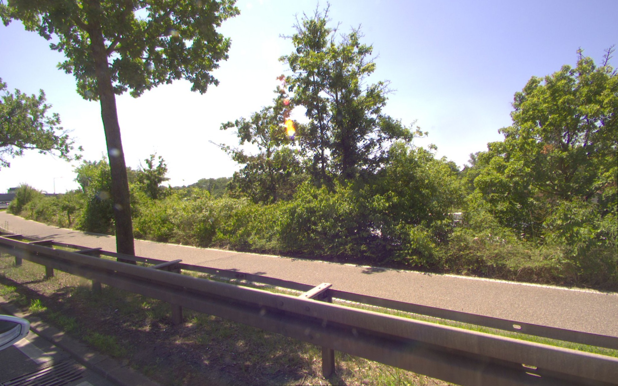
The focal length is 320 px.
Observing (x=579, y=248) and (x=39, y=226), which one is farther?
(x=39, y=226)

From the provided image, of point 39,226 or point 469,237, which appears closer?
point 469,237

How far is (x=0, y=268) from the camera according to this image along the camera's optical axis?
6.43 meters

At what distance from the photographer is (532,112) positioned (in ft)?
22.7

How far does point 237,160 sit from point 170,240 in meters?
8.31

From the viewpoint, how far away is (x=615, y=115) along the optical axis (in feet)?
18.7

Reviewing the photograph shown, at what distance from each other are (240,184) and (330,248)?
10.5 meters

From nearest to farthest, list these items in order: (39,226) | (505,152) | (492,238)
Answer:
(492,238), (505,152), (39,226)

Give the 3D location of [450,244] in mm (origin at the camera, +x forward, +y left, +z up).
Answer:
(6622, -2954, -930)

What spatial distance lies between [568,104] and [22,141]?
1724 cm

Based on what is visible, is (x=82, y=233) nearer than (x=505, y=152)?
No

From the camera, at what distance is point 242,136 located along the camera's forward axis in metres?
15.1

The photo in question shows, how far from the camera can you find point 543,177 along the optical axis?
6.41 m

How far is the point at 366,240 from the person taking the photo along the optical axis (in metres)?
6.76

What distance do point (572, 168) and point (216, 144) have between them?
14388 mm

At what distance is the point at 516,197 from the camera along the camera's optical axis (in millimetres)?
7725

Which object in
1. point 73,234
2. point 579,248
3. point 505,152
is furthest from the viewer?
point 73,234

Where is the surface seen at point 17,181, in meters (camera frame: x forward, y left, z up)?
(28.85, 26.67, 1.54)

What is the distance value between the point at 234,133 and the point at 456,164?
11.8m

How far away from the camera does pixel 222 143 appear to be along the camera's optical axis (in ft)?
54.6

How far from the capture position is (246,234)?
324 inches

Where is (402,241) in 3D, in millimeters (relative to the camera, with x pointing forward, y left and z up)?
(5821, -1709, -752)

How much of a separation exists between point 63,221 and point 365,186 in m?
16.1
